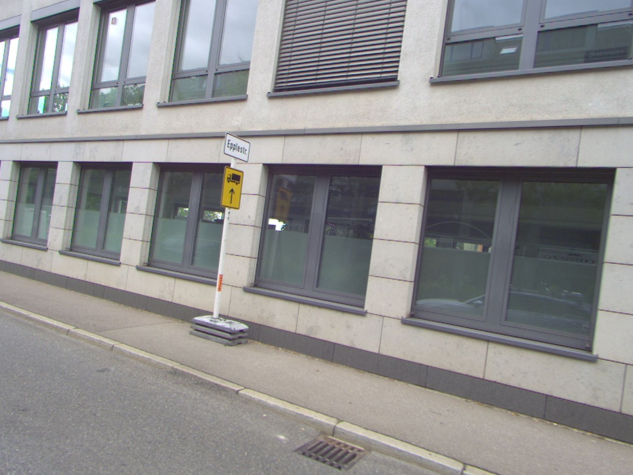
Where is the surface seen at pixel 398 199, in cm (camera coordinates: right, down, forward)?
(111, -50, 592)

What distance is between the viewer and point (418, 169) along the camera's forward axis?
5841mm

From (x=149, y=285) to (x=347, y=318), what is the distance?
4189mm

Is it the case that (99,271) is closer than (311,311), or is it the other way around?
(311,311)

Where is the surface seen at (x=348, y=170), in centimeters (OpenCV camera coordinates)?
(48, -98, 658)

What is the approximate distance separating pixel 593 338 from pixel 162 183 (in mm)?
7560

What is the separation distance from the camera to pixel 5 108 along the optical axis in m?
12.2

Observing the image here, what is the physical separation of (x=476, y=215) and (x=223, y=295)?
17.3 feet

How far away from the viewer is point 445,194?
28.3 ft

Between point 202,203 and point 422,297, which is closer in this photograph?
point 422,297

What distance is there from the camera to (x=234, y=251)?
7239 mm

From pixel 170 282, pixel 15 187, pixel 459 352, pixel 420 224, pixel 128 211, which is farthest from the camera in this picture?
pixel 15 187

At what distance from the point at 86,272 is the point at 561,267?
8.83 meters

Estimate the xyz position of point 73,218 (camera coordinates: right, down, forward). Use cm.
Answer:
(-561, -41, 990)

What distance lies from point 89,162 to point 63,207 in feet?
3.86

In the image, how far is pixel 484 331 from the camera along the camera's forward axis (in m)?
5.33

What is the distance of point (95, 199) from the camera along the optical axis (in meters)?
9.63

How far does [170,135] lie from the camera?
8187mm

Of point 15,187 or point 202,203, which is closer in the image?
point 202,203

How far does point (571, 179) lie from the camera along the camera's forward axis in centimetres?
512

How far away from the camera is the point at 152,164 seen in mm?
8470

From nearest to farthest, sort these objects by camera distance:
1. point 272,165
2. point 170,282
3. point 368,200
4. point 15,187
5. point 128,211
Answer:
point 272,165, point 170,282, point 128,211, point 368,200, point 15,187

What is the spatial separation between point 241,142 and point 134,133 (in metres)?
3.27
